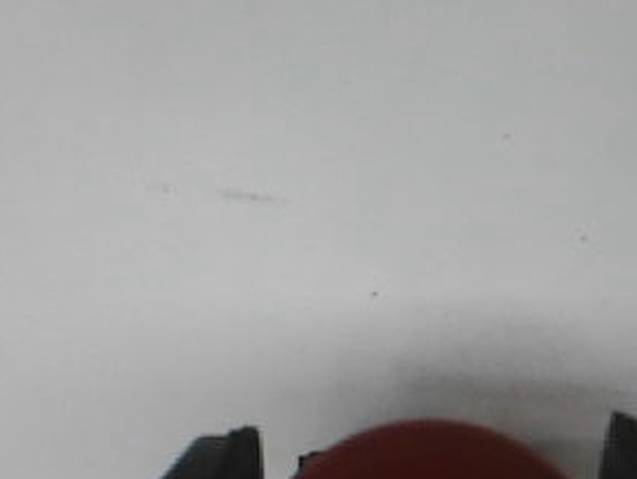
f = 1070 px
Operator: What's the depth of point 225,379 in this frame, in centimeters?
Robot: Roughly 18.8 centimeters.
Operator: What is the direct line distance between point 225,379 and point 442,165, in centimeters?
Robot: Roughly 5.4 centimeters.
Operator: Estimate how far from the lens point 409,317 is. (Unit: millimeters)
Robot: Roughly 188 millimeters.
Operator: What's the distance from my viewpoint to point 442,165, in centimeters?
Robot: Roughly 19.4 centimeters.
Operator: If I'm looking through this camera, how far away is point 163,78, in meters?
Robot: Roughly 0.202 meters.
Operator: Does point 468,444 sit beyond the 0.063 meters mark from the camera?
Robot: Yes.
